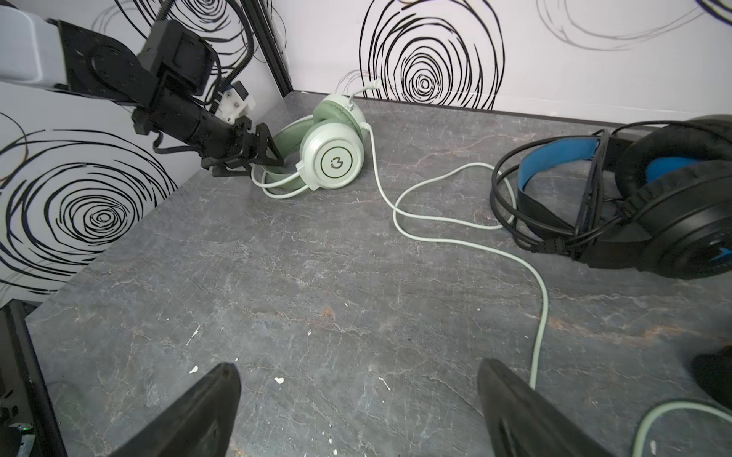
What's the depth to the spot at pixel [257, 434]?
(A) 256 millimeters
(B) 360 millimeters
A
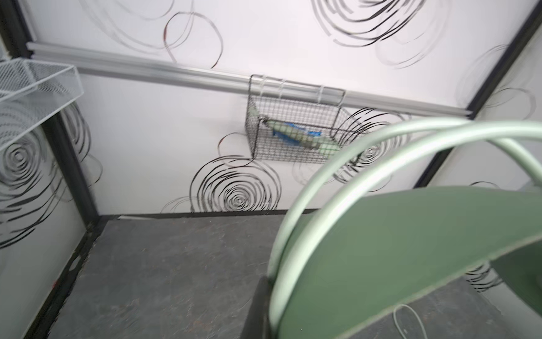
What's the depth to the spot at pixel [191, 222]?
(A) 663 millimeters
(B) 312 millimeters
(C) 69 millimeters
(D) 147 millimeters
A
